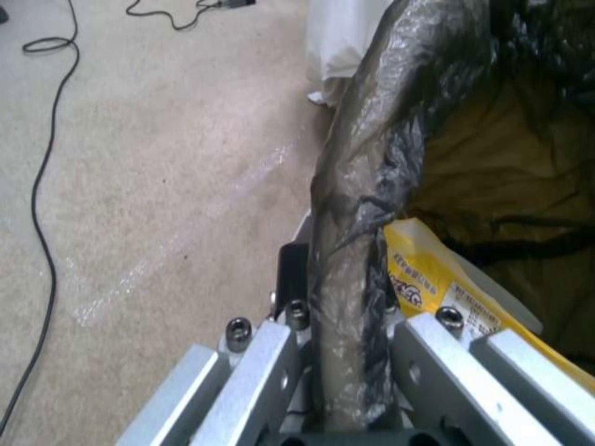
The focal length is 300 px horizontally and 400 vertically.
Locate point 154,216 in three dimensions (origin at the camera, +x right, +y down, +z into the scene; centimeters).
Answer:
(-28.4, -1.6, 61.1)

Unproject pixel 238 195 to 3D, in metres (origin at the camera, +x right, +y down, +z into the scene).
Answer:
(-0.123, -0.051, 0.663)

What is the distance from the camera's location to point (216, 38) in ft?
3.557

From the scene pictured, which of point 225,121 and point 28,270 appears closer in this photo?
point 28,270

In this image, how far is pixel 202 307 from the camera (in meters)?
0.514

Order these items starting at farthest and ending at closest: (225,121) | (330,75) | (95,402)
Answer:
(225,121), (330,75), (95,402)

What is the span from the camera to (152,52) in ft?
3.228

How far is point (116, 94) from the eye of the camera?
0.833 m

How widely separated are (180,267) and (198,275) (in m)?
0.037

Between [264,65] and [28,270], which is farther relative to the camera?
[264,65]

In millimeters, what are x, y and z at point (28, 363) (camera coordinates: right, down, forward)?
(-387, 148, 438)

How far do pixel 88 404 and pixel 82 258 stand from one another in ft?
0.686

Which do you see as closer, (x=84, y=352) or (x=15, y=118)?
(x=84, y=352)

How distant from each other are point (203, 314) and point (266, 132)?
1.376 feet

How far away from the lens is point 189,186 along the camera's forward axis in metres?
0.667

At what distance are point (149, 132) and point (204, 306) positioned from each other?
42.2 cm

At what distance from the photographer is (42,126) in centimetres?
72.5

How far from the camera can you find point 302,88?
3.044 ft

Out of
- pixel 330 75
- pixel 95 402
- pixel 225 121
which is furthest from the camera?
pixel 225 121

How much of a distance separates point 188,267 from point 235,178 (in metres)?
0.204

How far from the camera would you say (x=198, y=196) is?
2.141 feet

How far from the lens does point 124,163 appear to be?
2.245 ft

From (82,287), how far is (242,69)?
26.50 inches
